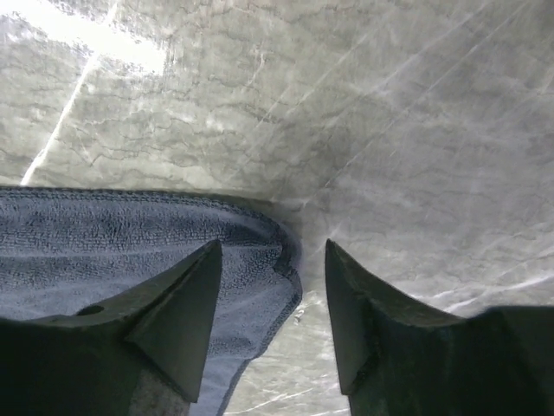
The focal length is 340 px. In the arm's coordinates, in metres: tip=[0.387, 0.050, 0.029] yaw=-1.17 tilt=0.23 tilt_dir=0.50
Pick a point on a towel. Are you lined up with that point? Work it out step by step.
Towel: at (78, 246)
Where the gripper would land: (273, 230)
Offset right in the image ≈ -0.089 m
Offset up in the image ≈ -0.003 m
Image right, in the arm's axes = (cos(yaw), sin(yaw)) = (cos(-1.17), sin(-1.17)) = (0.390, -0.921)
Image up, in the arm's axes = (-sin(yaw), cos(yaw)) = (0.921, 0.390)
Move = offset right * image right + offset up * image up = -0.089 * (0.390, -0.921) + (-0.003) * (0.921, 0.390) = (-0.037, 0.081) m
New position = tip + move = (0.387, 0.050) + (-0.037, 0.081) = (0.350, 0.131) m
Length of the move = sqrt((-0.037)^2 + 0.081^2) = 0.089 m
Lined up (within 0.02 m)? 0.089 >= 0.02, so no
